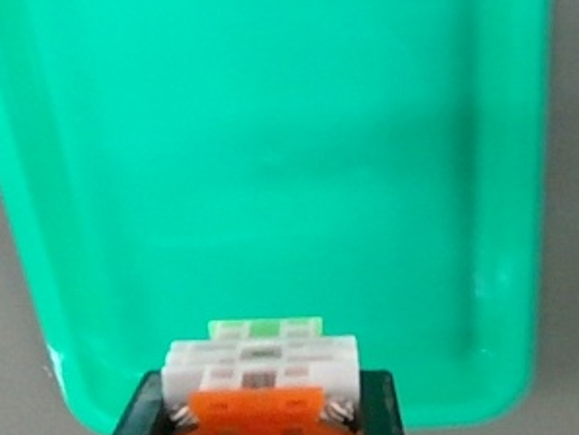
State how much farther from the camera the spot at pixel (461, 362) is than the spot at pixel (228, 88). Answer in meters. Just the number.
0.074

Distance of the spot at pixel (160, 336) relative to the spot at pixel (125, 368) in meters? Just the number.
0.031

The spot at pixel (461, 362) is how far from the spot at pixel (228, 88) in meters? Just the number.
0.213

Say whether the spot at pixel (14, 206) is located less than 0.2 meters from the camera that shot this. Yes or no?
No.

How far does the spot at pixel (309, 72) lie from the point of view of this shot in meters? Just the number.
0.367

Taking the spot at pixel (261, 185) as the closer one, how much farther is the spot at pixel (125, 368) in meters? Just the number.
0.061

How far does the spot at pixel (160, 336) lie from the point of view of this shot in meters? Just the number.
0.451

